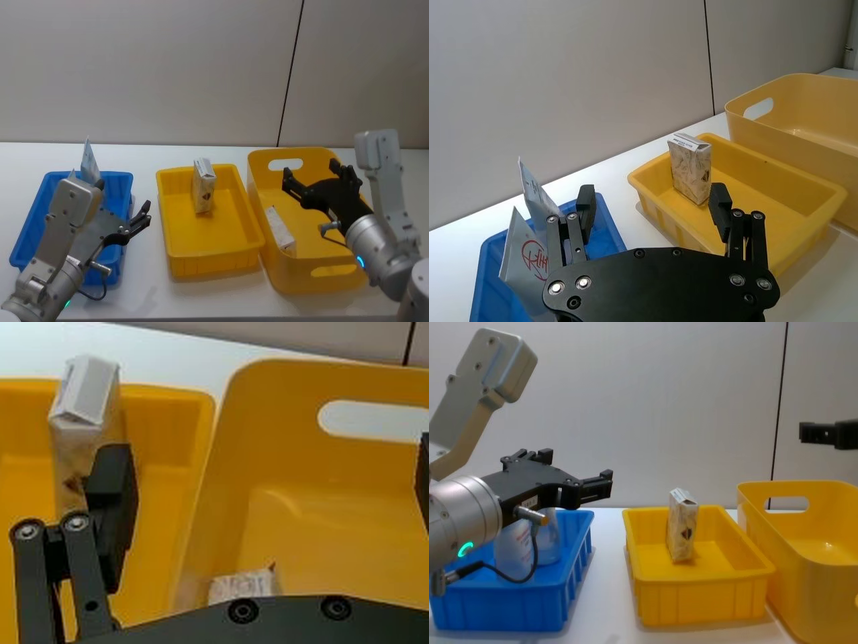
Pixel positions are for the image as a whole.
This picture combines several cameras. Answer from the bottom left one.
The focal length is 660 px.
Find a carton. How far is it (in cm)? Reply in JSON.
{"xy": [246, 584], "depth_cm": 35.4}
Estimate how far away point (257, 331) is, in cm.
64.5
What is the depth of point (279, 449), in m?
0.473
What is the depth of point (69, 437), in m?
0.398
